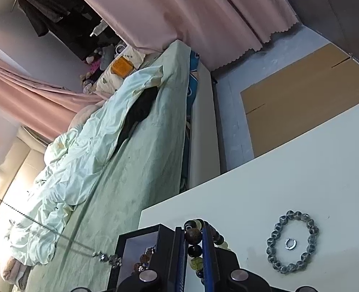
In camera coordinates, the jewelry box at column 136, row 244 has a depth of 0.346 m.
The distance between the lens and the table at column 353, row 180 is 0.185 m.
Pixel column 241, row 72 lies at roughly 1.511 m from the camera.
